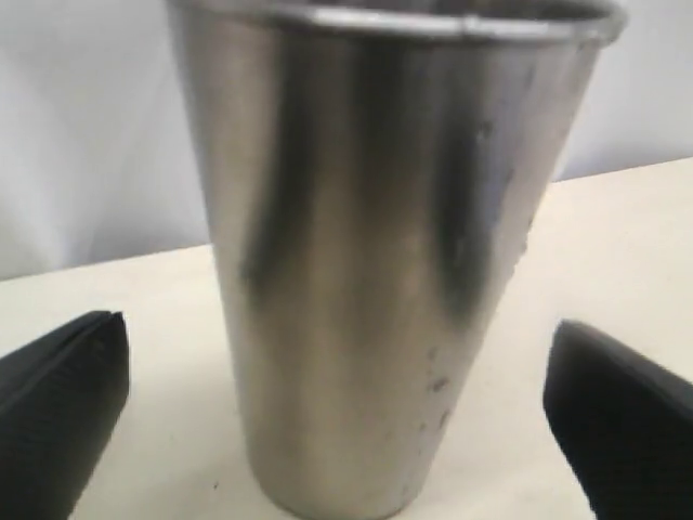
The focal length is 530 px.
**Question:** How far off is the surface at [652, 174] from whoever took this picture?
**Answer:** approx. 387 millimeters

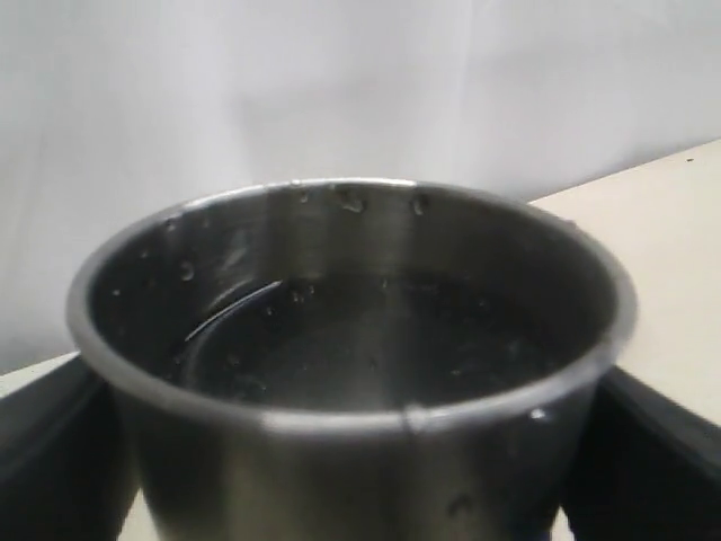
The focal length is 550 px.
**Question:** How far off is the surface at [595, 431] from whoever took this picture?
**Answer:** approx. 89 millimeters

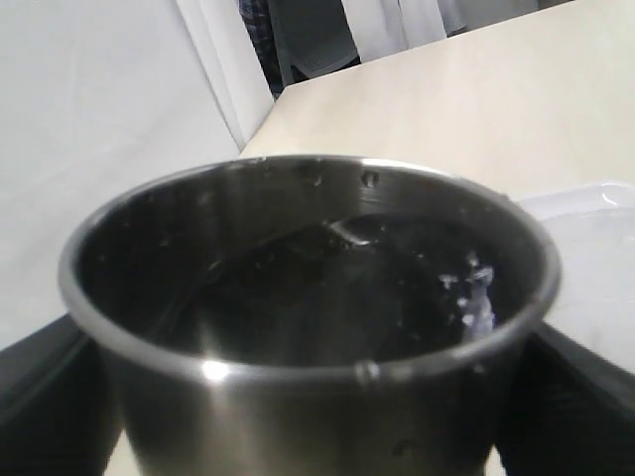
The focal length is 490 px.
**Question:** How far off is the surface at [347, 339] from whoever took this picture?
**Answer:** approx. 147 millimeters

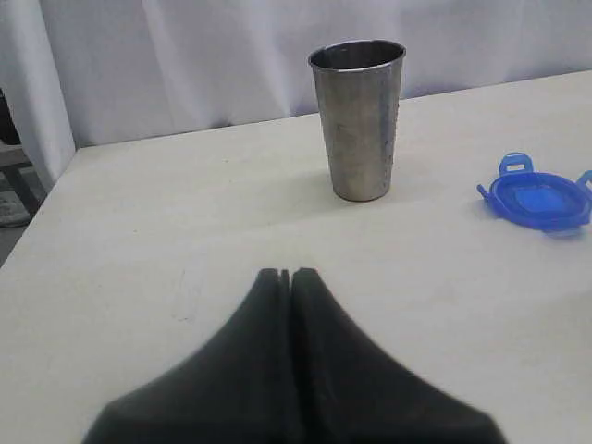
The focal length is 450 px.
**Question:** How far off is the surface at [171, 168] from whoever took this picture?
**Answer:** approx. 586 millimeters

